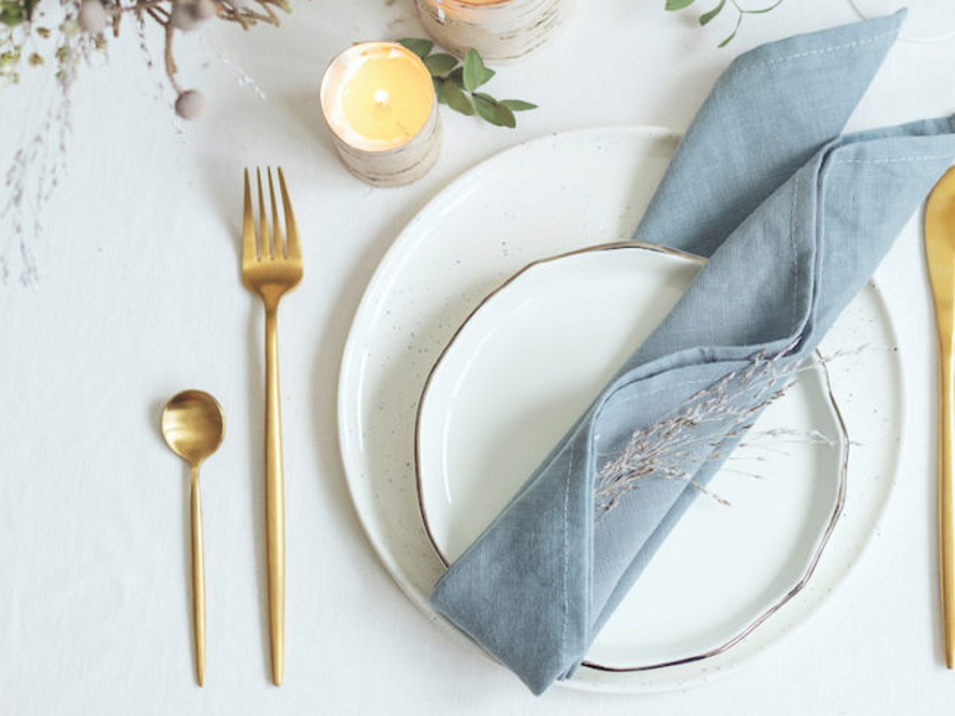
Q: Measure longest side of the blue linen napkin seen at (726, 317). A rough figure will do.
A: around 0.30 metres
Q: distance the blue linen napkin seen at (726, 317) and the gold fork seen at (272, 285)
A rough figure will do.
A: It comes to 0.19 metres.
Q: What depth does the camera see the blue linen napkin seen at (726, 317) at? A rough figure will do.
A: That's 0.58 metres.
